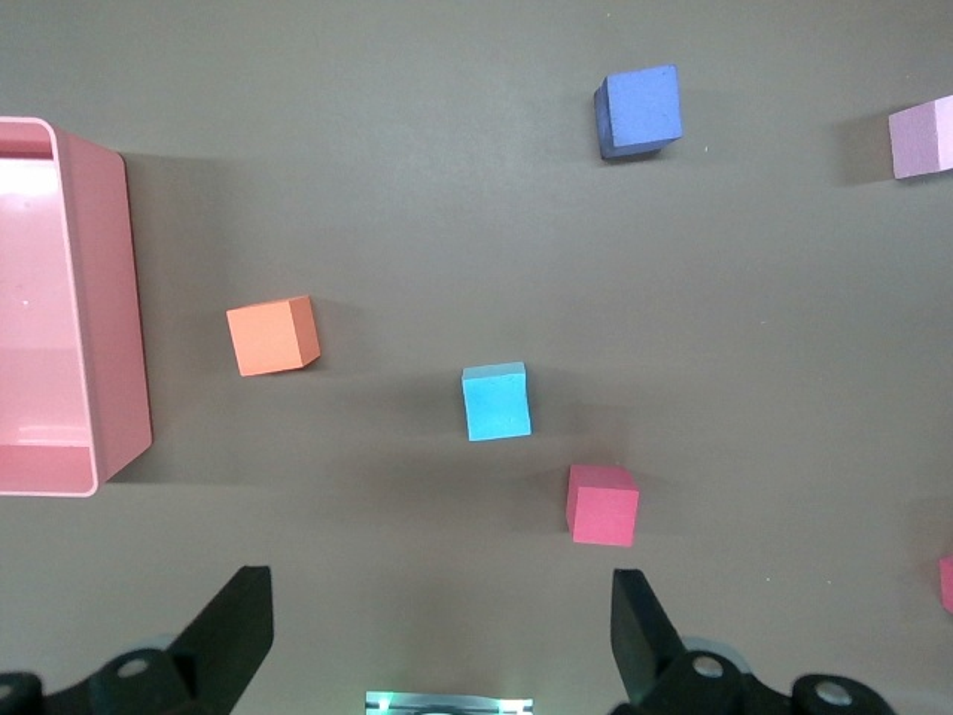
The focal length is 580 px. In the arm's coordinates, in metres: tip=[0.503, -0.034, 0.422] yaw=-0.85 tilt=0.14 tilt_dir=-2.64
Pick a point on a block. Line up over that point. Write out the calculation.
Block: pixel (273, 334)
Where the gripper would land: (483, 330)
Error right in the picture ≈ -0.190 m
Error up in the picture ≈ 0.010 m
Picture right, in the arm's axes = (cos(yaw), sin(yaw)) = (cos(-0.85), sin(-0.85)) = (0.660, -0.751)
Picture up, in the arm's axes = (-sin(yaw), cos(yaw)) = (0.751, 0.660)
Move = error right × picture right + error up × picture up = -0.190 × (0.660, -0.751) + 0.010 × (0.751, 0.660) = (-0.118, 0.149) m
Target = tip + move = (0.503, -0.034) + (-0.118, 0.149) = (0.385, 0.115) m
Distance to move = √((-0.118)² + 0.149²) = 0.190 m
Already lined up (within 0.02 m)? 0.190 ≥ 0.02, so no
